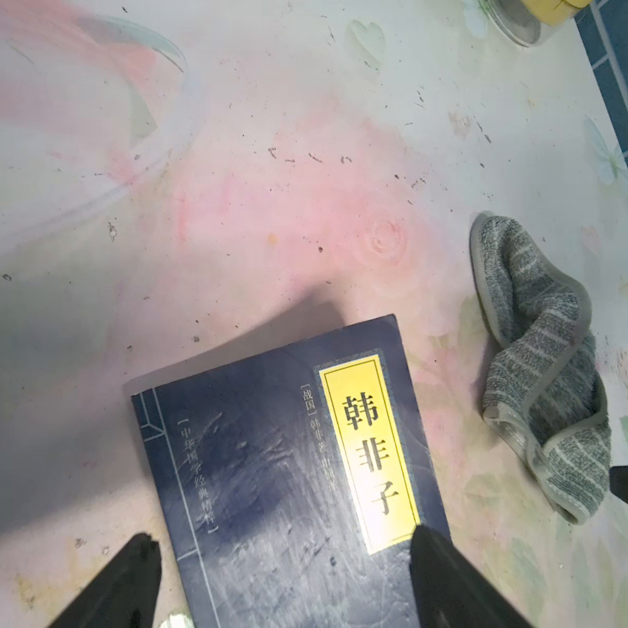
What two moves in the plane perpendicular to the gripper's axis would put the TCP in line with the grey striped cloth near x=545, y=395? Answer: right 178 millimeters, down 55 millimeters
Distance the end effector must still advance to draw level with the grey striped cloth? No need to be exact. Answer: approx. 134 millimeters
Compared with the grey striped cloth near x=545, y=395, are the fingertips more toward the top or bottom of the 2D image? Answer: bottom
